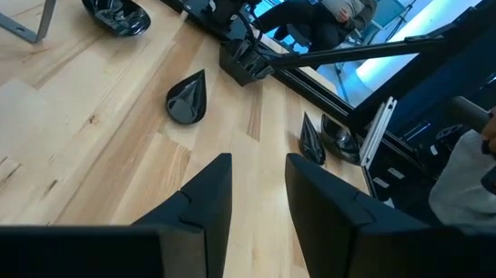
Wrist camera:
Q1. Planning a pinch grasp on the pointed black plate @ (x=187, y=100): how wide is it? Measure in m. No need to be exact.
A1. About 0.05 m.

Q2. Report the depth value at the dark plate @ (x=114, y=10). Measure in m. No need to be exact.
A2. About 0.38 m.

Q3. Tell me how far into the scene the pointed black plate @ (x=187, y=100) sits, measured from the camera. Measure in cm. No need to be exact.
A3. About 35 cm.

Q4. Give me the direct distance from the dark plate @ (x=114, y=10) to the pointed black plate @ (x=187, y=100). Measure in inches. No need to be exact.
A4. About 6 in.

